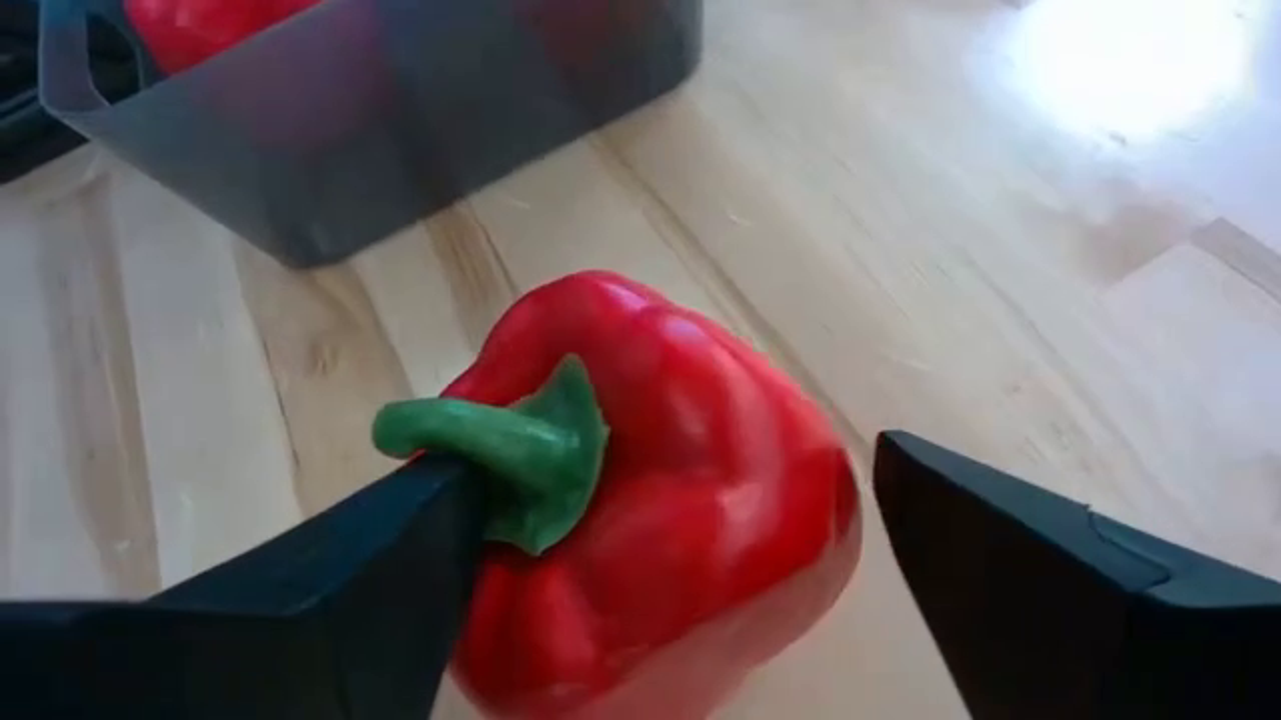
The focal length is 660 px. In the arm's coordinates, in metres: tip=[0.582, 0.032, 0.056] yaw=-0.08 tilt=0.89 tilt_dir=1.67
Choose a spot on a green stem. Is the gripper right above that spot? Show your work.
Green stem: pixel (483, 451)
Where the gripper would land: (699, 473)
Error right in the image ≈ -0.027 m
Error up in the image ≈ -0.003 m
Image right, in the arm's axes = (cos(yaw), sin(yaw)) = (cos(-0.08), sin(-0.08)) = (0.997, -0.080)
Image up, in the arm's axes = (-sin(yaw), cos(yaw)) = (0.080, 0.997)
Move = error right × image right + error up × image up = -0.027 × (0.997, -0.080) + (-0.003) × (0.080, 0.997) = (-0.027, -0.001) m
Goal = tip + move = (0.582, 0.032) + (-0.027, -0.001) = (0.555, 0.031) m
Distance to move = √((-0.027)² + (-0.001)²) = 0.027 m
Lined up (within 0.02 m)? 0.027 ≥ 0.02, so no
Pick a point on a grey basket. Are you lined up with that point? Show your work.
Grey basket: pixel (383, 121)
Where the gripper would land: (699, 473)
Error right in the image ≈ -0.088 m
Error up in the image ≈ 0.115 m
Image right, in the arm's axes = (cos(yaw), sin(yaw)) = (cos(-0.08), sin(-0.08)) = (0.997, -0.080)
Image up, in the arm's axes = (-sin(yaw), cos(yaw)) = (0.080, 0.997)
Move = error right × image right + error up × image up = -0.088 × (0.997, -0.080) + 0.115 × (0.080, 0.997) = (-0.079, 0.122) m
Goal = tip + move = (0.582, 0.032) + (-0.079, 0.122) = (0.503, 0.154) m
Distance to move = √((-0.079)² + 0.122²) = 0.145 m
Lined up (within 0.02 m)? 0.145 ≥ 0.02, so no
